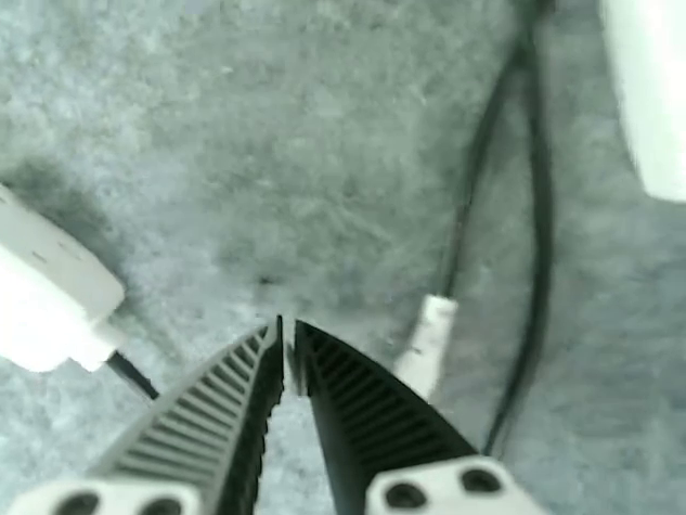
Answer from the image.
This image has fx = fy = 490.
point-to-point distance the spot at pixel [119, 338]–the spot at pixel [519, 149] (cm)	11.0
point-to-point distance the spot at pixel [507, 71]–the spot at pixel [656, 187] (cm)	4.2
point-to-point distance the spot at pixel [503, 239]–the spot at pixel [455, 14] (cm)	5.4
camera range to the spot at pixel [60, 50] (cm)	11.8
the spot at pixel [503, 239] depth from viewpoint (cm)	12.5
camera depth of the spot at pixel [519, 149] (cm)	11.9
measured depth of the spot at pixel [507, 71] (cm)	11.4
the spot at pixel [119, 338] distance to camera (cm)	12.5
